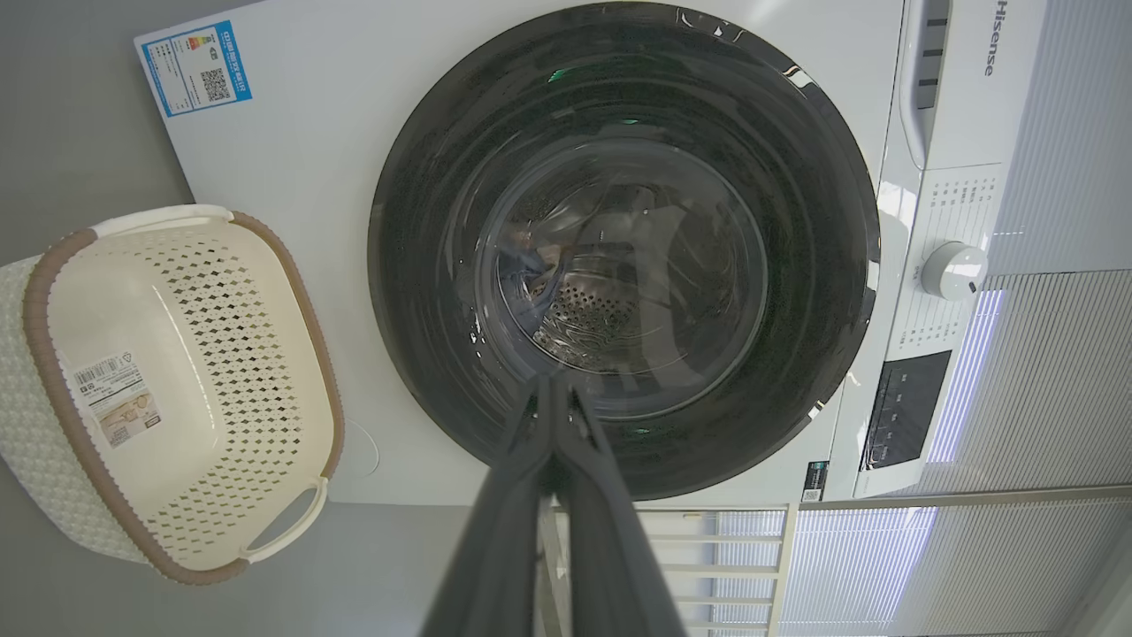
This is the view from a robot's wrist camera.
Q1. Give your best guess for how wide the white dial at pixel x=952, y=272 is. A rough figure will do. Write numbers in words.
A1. five centimetres

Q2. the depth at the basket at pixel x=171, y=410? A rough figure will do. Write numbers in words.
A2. forty-two centimetres

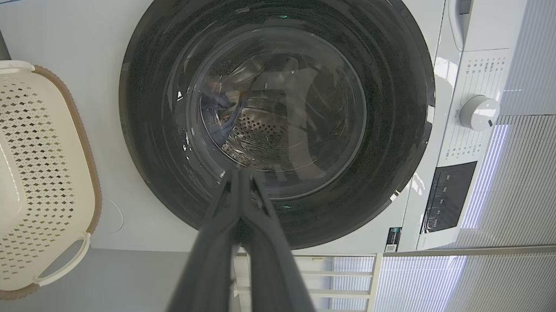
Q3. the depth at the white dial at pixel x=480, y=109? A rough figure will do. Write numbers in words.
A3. thirty-nine centimetres

